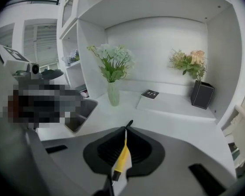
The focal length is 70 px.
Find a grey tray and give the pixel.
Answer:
(79, 113)

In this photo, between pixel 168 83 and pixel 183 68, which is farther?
pixel 168 83

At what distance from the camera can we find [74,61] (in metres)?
0.370

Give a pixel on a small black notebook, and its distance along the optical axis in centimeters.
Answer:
(151, 94), 38.1 centimeters

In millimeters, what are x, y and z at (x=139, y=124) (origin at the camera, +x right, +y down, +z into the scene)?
(64, 100, 233)

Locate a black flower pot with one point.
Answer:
[202, 94]

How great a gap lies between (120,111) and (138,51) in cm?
38.4

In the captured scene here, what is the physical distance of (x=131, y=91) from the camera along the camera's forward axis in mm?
492

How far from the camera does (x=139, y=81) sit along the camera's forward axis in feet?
1.460

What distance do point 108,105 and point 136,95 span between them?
0.630 feet

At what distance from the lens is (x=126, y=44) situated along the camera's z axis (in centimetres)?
37.4

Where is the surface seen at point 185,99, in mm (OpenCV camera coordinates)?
(364, 12, 297)

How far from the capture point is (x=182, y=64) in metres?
0.232

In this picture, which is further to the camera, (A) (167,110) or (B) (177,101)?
(B) (177,101)

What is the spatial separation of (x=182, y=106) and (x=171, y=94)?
12.4 cm

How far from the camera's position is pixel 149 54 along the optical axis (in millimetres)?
346

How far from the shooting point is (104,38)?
0.383 m

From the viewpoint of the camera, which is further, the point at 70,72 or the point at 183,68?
the point at 70,72

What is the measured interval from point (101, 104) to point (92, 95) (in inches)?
3.79

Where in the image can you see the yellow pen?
(121, 155)

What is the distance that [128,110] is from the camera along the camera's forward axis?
1.017ft
